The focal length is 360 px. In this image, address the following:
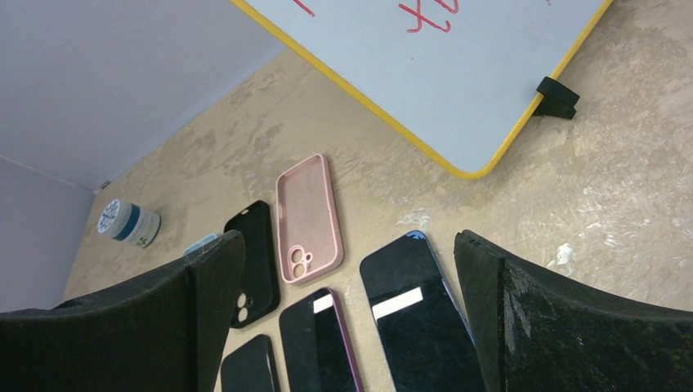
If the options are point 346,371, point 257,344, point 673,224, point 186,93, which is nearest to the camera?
point 673,224

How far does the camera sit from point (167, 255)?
550 mm

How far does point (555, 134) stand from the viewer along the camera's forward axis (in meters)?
0.292

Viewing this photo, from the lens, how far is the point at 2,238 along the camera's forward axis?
0.701 m

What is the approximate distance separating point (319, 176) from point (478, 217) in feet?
0.644

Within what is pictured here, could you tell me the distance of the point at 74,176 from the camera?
2.781 feet

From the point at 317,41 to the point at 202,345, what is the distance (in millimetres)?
218

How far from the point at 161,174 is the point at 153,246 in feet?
0.546

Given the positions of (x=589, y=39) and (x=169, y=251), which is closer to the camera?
(x=589, y=39)

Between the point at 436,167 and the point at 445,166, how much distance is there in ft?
0.205

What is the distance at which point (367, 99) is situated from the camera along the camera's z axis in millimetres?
264

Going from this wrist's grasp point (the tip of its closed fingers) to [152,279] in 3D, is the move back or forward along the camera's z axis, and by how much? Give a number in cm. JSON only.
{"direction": "back", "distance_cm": 5.8}

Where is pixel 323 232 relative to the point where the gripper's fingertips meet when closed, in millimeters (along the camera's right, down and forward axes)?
(-31, 18, 234)

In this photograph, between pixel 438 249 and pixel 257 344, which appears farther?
pixel 257 344

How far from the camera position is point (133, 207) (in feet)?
1.890

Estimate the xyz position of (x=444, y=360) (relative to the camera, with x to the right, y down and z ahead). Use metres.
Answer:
(0.068, 0.117, 0.261)

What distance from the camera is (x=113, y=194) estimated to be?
78.8cm

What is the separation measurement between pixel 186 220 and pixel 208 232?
0.247ft

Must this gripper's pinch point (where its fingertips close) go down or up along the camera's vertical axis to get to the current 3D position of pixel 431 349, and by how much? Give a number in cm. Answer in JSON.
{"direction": "down", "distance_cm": 9.7}

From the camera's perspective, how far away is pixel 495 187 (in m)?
0.303

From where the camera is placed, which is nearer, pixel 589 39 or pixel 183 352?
pixel 183 352

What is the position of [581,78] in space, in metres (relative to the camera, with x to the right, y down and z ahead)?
(0.194, -0.105, 0.298)

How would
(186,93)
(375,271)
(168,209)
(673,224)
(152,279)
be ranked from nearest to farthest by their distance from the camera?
1. (152,279)
2. (673,224)
3. (375,271)
4. (168,209)
5. (186,93)

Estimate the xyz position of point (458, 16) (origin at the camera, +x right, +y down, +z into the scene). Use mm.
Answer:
(81, -141, 269)

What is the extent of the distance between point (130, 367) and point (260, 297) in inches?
13.25

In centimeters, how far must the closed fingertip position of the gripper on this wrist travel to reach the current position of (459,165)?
16.3

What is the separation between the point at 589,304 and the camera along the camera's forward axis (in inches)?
2.83
